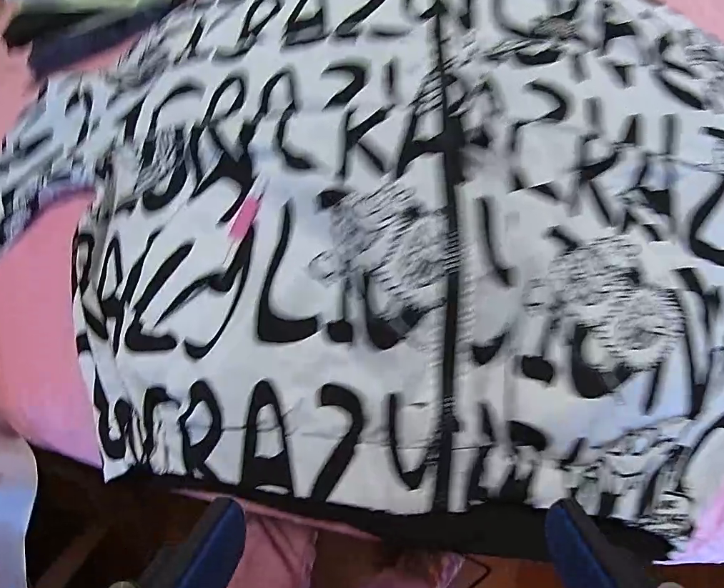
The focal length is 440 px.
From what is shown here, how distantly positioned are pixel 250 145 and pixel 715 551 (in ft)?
1.67

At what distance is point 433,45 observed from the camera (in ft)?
1.17

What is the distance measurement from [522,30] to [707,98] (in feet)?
0.61

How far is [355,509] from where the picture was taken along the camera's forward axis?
279 mm

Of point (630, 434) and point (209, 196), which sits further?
point (209, 196)

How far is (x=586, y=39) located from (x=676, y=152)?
5.72 inches

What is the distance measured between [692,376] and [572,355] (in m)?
0.09

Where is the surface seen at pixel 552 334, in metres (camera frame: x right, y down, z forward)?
(0.119, 0.023, 0.258)

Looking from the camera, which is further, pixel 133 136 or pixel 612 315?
pixel 133 136

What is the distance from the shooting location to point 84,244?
13.21 inches

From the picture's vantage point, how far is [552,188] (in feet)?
0.97

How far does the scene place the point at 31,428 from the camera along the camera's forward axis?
35.9cm

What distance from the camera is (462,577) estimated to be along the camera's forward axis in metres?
0.71

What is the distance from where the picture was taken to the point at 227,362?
0.996ft

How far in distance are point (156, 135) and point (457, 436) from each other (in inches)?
14.79

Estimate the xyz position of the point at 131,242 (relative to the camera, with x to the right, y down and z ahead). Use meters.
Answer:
(-0.205, -0.054, 0.354)

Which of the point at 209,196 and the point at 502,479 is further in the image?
the point at 209,196

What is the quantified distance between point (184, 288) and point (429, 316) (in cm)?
19.2

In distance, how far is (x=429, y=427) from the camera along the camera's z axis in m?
0.26

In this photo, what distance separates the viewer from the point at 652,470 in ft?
0.76

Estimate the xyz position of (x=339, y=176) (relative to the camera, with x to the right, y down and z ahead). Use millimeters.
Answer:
(-17, -88, 322)
